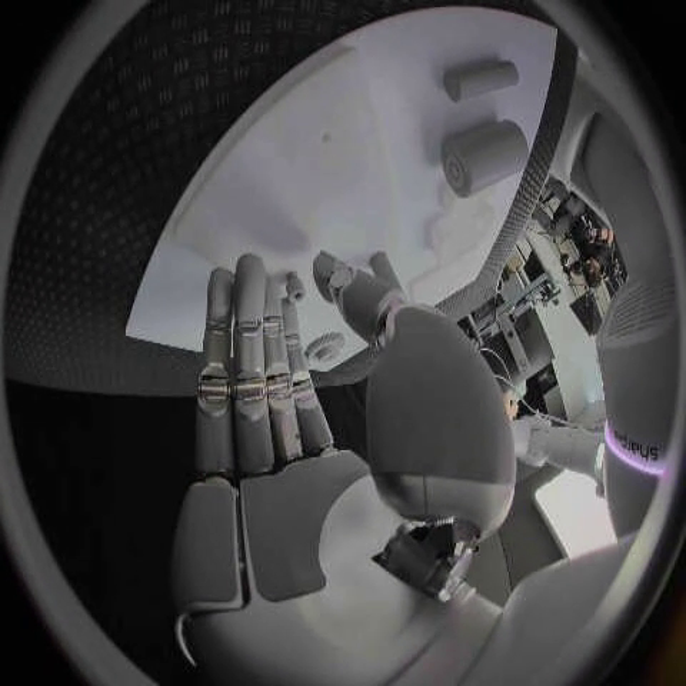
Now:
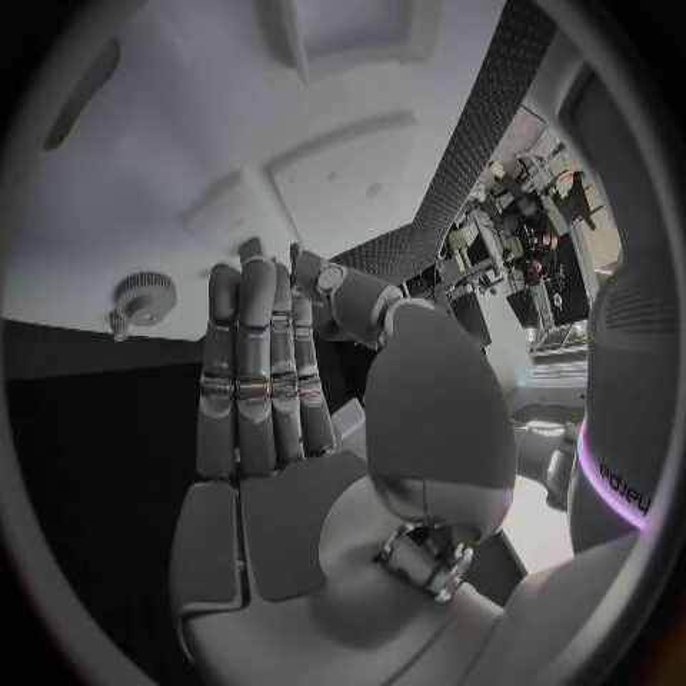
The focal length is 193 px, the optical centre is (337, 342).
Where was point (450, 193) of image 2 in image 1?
[507, 235]
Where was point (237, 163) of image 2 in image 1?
[382, 252]
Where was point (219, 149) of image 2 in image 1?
[375, 244]
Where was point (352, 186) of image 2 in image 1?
[443, 254]
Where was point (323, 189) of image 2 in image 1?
[426, 260]
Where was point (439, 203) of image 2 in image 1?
[499, 245]
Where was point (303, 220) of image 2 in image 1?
[409, 281]
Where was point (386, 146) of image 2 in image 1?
[466, 225]
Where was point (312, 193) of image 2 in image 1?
[419, 264]
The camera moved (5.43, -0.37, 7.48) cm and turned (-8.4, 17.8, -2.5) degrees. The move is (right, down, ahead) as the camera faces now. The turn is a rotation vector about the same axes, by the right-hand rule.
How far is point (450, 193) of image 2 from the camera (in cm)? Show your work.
Match in image 1: (507, 235)
Lens distortion: too large to triangulate
Depth ≈ 22.1 cm
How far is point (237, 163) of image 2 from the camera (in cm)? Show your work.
Match in image 1: (382, 252)
Lens distortion: too large to triangulate
Depth ≈ 8.9 cm
